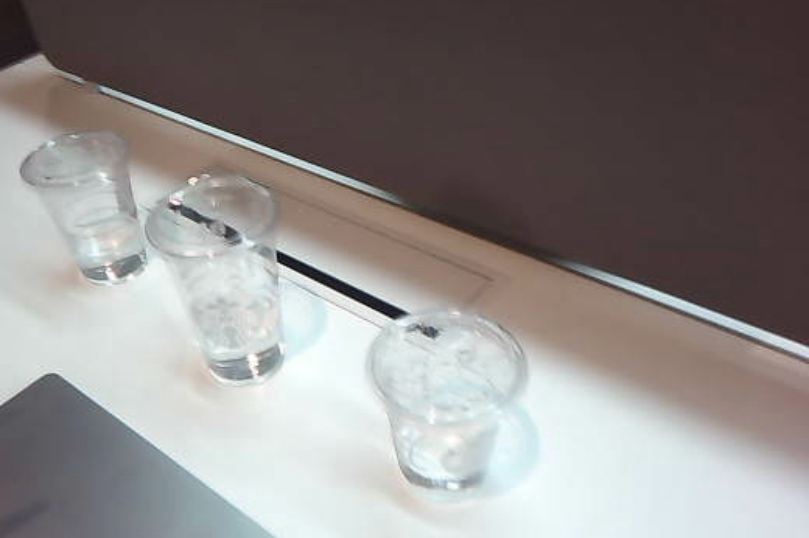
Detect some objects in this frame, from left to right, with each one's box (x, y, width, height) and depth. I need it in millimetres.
1. clear plastic cup: [20, 131, 126, 154]; 608 mm
2. clear plastic cup: [146, 174, 137, 210]; 500 mm
3. clear plastic cup: [367, 309, 160, 182]; 417 mm

